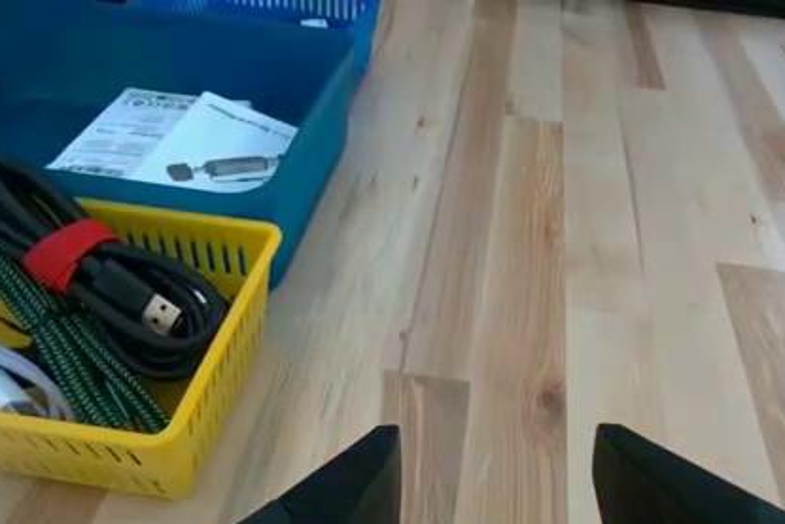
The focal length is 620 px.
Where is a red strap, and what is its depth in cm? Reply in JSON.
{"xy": [55, 254], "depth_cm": 22.3}
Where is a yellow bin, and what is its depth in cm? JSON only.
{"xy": [131, 462], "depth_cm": 20.3}
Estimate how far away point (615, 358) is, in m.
0.298
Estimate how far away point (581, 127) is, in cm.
45.3
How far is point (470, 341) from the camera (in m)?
0.299
